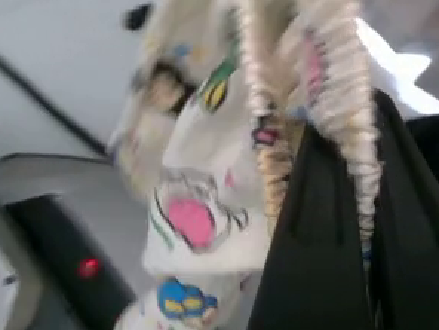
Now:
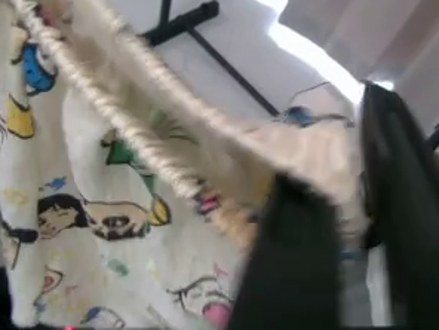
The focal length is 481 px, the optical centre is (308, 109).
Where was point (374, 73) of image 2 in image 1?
[411, 44]
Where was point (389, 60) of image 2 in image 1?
[421, 35]
